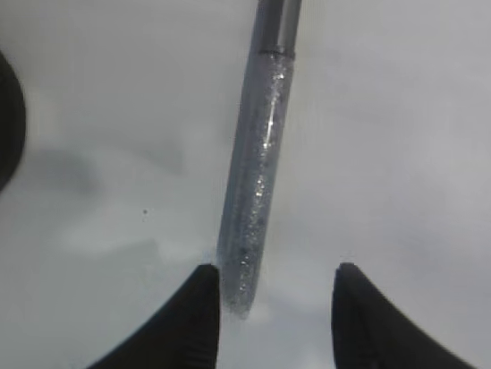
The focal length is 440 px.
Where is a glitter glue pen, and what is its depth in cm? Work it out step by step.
Location: (255, 193)
Edge pixels: (234, 142), (280, 149)
Size in pixels = √((280 − 234)² + (149 − 142)²) = 47 px
True size ≈ 1.8 cm
Depth = focal length × true size / size in pixels = 440 × 1.8 / 47 = 16.9 cm
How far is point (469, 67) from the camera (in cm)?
17.5
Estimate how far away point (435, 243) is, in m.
0.177
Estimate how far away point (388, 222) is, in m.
0.176
